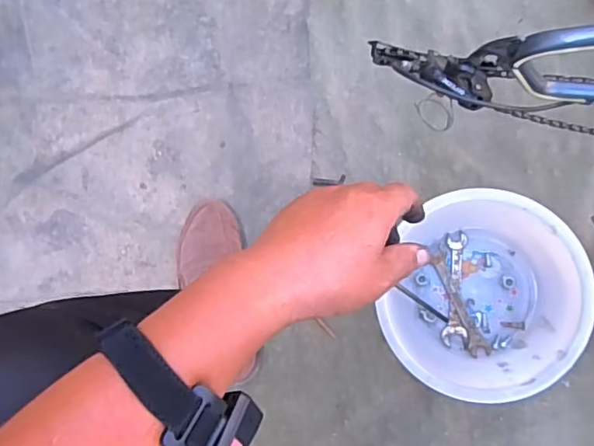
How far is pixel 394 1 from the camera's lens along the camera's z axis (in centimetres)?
79.2

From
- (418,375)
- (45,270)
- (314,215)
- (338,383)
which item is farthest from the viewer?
(45,270)

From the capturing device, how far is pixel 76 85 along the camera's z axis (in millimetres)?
863

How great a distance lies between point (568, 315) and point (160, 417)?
1.795ft

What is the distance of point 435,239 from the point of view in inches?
29.19

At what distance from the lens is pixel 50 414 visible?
0.28 metres

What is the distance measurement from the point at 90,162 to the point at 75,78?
0.442ft

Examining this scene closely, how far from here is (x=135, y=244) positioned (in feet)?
2.73

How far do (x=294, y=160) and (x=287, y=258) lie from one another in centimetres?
49.7

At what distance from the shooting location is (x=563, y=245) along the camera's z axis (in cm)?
65.8

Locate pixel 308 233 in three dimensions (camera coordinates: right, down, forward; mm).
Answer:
(7, 6, 328)

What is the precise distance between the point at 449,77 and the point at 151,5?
523 millimetres

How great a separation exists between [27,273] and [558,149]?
0.80m

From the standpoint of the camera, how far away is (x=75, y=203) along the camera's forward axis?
85.0 centimetres

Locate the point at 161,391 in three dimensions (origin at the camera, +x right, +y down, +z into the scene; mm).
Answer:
(-70, 86, 282)

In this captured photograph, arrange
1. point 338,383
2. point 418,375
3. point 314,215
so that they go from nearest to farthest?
1. point 314,215
2. point 418,375
3. point 338,383

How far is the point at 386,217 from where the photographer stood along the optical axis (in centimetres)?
34.5

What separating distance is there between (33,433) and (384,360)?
21.51 inches

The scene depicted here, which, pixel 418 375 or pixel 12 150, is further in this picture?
pixel 12 150

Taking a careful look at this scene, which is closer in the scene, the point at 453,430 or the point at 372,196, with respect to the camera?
the point at 372,196

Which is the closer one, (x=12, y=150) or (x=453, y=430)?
(x=453, y=430)

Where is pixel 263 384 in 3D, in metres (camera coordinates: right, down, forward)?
(-0.048, 0.230, 0.783)

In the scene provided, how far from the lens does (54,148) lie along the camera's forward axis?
86.5 cm
